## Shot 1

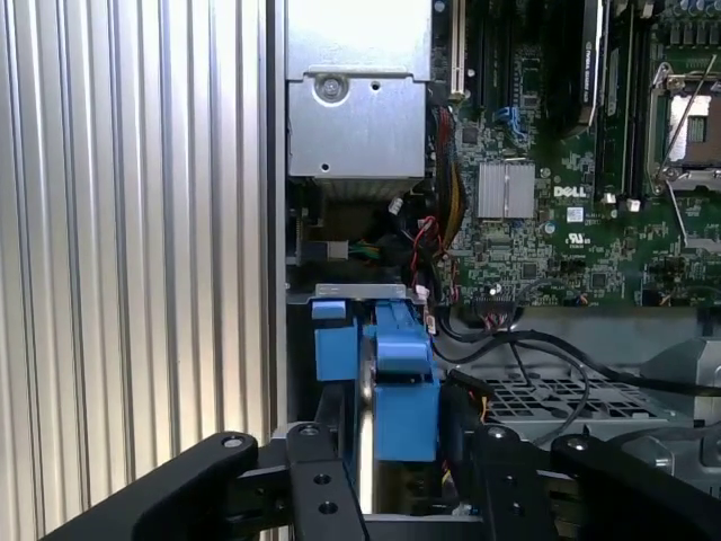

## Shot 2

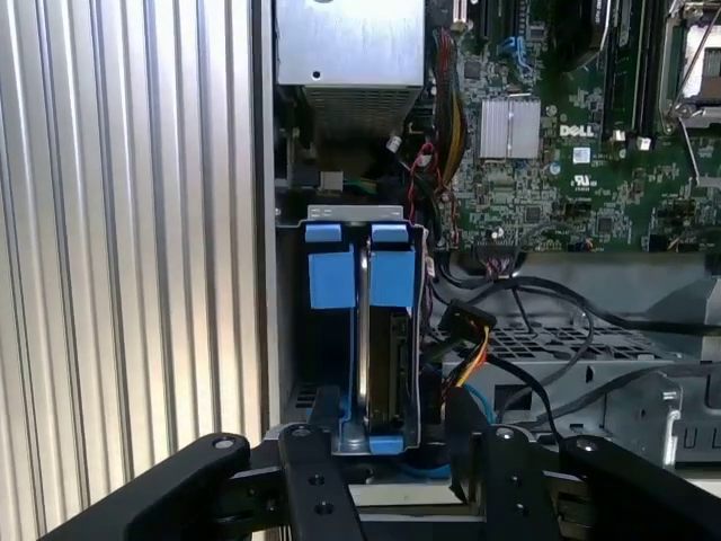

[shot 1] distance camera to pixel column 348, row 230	35 centimetres
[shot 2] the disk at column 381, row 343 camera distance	22 centimetres
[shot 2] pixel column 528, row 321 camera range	35 centimetres
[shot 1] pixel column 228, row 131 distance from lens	36 centimetres
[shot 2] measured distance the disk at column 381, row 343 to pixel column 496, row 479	13 centimetres
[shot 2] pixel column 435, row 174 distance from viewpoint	28 centimetres
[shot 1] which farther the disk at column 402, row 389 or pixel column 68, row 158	pixel column 68, row 158
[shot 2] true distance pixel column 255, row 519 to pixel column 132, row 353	32 centimetres
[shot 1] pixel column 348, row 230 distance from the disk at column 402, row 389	22 centimetres
